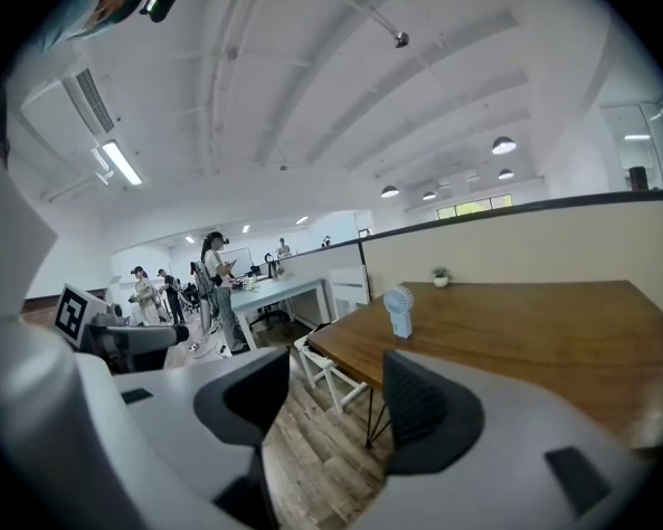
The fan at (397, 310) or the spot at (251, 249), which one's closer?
the fan at (397, 310)
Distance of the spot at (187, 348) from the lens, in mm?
around 2081 millimeters
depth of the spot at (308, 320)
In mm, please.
around 2164 millimeters
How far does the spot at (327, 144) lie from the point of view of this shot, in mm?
around 3663 millimeters
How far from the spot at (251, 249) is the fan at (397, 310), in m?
around 5.478 meters
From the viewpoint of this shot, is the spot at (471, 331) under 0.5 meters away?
yes
